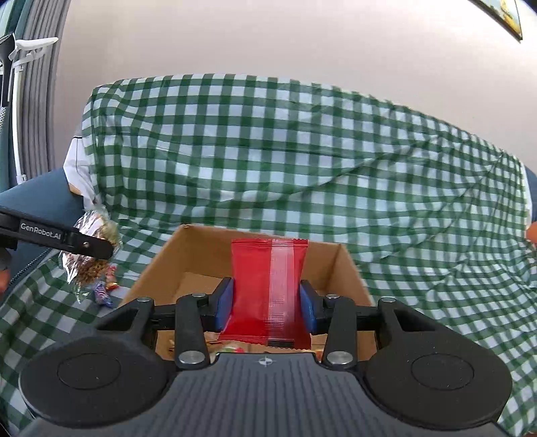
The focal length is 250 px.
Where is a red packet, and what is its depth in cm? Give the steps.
Position in the image: (265, 314)
Endpoints: (264, 345), (265, 239)
Size in pixels = √((265 - 264)² + (345 - 239)²) = 106 px
True size ≈ 5.6 cm
Distance from the camera = focal length · true size / size in pixels = 250 · 5.6 / 106 = 13.2 cm
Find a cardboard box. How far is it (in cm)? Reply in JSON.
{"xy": [193, 263], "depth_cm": 45.4}
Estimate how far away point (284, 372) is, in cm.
5.2
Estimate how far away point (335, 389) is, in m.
0.045
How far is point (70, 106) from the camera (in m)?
0.717
